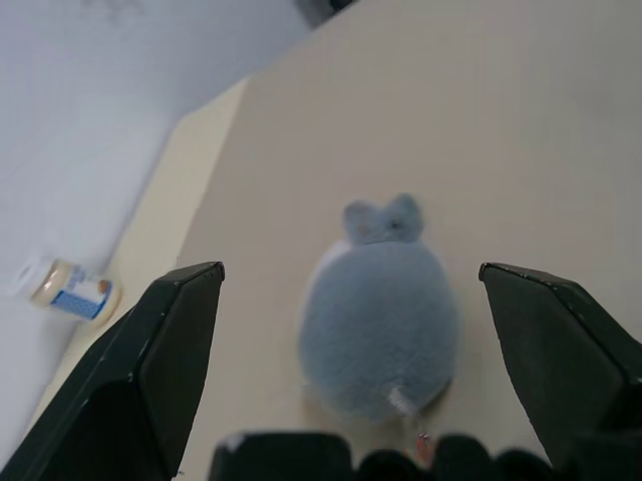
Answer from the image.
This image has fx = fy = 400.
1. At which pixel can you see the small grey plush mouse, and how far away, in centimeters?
[379, 312], 15.5 cm
